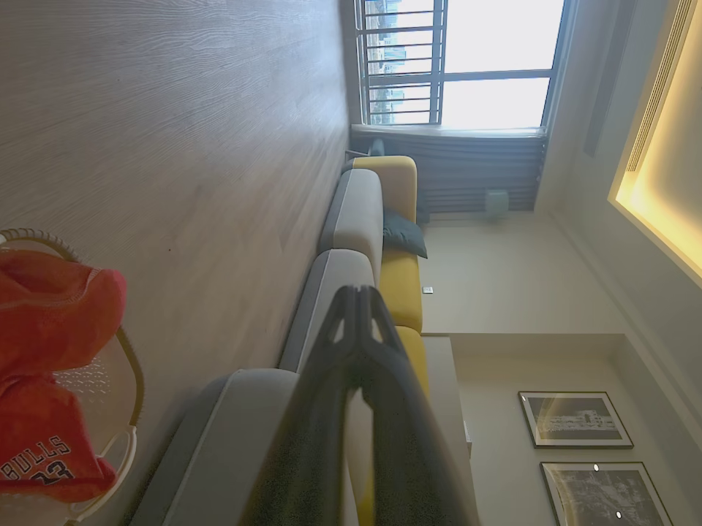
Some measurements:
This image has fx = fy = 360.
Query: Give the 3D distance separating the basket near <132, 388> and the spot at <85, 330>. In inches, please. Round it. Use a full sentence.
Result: As the crow flies, the basket near <132, 388> to the spot at <85, 330> is 4 in.
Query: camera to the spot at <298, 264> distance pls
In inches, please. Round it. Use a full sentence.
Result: The camera sees the spot at <298, 264> at a depth of 71 in.
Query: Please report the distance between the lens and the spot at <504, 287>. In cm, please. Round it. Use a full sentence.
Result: The spot at <504, 287> lies at roughly 309 cm from the camera.
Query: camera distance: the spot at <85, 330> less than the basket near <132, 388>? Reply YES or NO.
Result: YES
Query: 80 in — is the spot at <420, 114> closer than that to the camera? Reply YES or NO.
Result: NO
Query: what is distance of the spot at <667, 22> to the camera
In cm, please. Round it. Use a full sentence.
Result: From the lens, the spot at <667, 22> is about 260 cm away.
